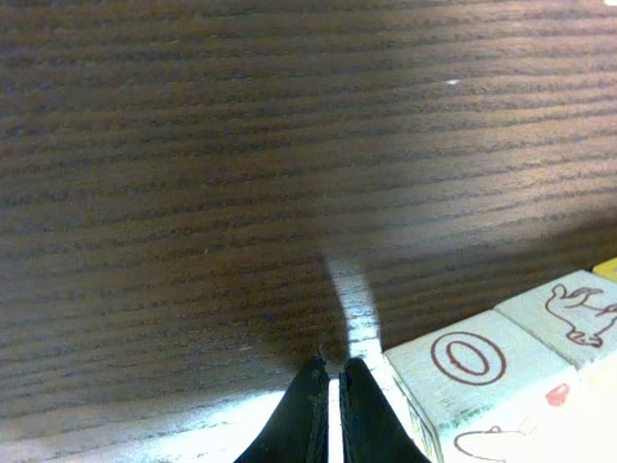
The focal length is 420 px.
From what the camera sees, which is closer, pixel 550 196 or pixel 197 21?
pixel 197 21

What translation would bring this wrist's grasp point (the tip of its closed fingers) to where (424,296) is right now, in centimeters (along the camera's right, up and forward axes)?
(2.3, 1.8, 0.5)

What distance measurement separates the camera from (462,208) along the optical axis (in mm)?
96

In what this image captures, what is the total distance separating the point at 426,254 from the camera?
3.82 inches

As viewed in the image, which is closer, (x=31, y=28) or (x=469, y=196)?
(x=31, y=28)

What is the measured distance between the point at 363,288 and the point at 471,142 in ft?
0.14

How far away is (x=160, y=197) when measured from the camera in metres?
0.08

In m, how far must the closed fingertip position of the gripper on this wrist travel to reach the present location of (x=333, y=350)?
0.007

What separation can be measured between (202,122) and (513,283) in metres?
0.08

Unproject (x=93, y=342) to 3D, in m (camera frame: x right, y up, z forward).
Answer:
(-0.044, -0.023, 0.088)

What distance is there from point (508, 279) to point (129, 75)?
0.10m

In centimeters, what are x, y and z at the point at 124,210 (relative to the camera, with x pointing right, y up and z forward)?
(-3.5, 0.4, 8.3)

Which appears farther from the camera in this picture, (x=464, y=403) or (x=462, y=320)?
(x=462, y=320)

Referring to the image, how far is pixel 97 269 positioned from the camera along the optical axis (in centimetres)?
8.5

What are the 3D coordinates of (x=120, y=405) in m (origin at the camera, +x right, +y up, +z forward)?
(-0.040, -0.037, 0.092)

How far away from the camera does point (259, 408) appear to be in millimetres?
98

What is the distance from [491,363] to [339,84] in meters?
0.07

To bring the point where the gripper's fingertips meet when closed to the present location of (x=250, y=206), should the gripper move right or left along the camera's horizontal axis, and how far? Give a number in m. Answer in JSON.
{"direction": "left", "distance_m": 0.017}

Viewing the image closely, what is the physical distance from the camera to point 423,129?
9.0cm

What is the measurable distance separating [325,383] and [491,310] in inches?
1.85

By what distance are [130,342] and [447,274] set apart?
0.239 ft

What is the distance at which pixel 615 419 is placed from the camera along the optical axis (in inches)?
3.39

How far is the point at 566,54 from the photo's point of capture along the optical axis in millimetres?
92

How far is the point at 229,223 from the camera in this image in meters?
0.09
